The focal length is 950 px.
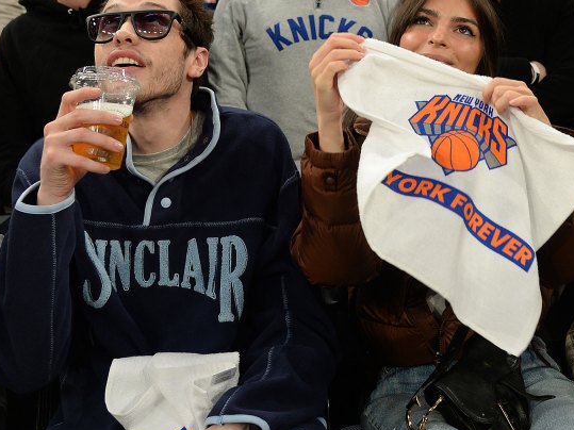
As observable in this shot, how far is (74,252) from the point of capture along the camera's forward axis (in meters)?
2.56

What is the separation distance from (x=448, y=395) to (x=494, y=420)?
0.13m

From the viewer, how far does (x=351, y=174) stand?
2.39 metres

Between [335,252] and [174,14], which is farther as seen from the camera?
[174,14]

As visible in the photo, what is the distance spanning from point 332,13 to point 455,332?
78.1 inches

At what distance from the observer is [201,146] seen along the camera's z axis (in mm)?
2724

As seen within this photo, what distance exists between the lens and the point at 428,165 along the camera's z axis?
231 centimetres

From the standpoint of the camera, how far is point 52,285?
240cm

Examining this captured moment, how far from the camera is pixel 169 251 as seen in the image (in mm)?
2598

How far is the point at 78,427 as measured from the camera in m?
2.52

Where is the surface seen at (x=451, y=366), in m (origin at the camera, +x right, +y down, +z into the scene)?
(0.44, 0.41, 2.52)

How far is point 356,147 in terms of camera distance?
7.93ft

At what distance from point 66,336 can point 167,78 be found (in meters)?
0.81

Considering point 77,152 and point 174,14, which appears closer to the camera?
point 77,152

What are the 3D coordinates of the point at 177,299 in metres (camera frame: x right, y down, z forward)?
(-0.30, 0.23, 2.58)

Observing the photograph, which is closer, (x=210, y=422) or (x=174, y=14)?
(x=210, y=422)

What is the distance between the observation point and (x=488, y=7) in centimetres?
296

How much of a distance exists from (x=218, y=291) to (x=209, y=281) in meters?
0.04

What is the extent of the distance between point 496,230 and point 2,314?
1247mm

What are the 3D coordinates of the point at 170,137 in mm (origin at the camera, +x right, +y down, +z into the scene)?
(-340, -227, 2791)

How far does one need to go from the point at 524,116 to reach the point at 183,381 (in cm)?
111
